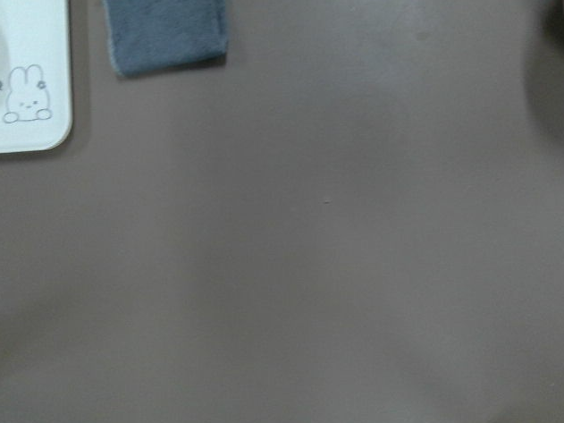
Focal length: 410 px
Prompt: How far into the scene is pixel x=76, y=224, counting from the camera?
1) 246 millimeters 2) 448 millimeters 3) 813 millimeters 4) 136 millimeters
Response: 2

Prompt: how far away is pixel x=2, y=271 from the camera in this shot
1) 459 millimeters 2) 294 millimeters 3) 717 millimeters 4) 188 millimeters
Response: 1

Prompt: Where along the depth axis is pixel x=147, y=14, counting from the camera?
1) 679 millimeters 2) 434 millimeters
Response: 2

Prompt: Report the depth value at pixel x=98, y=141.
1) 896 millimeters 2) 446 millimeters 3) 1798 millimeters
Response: 2

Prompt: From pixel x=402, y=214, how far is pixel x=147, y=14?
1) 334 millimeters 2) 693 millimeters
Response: 1

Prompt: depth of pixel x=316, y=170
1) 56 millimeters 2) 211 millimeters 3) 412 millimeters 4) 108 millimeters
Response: 3

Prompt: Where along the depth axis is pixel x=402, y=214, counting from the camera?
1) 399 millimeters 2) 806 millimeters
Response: 1

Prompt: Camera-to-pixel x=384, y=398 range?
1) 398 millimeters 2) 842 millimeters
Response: 1

